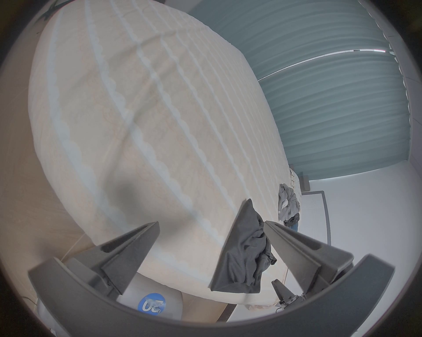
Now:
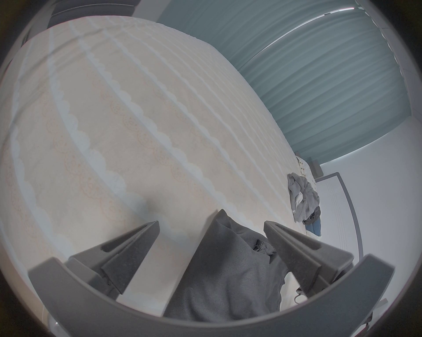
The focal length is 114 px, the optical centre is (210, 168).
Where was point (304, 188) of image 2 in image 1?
[290, 197]
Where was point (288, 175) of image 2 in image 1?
[280, 184]
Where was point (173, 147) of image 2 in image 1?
[234, 163]
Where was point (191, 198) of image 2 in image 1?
[239, 190]
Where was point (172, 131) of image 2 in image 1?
[233, 153]
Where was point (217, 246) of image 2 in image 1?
[247, 215]
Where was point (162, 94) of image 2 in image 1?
[228, 125]
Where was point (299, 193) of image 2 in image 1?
[285, 200]
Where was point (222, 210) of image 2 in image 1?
[249, 198]
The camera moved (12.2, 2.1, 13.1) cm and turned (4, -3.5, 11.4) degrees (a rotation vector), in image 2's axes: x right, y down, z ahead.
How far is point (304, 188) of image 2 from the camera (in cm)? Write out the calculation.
Match in image 1: (290, 197)
Lens distortion: too large to triangulate
Estimated depth ~ 44.6 cm
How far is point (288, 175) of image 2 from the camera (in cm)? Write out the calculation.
Match in image 1: (280, 184)
Lens distortion: too large to triangulate
Estimated depth ~ 49.1 cm
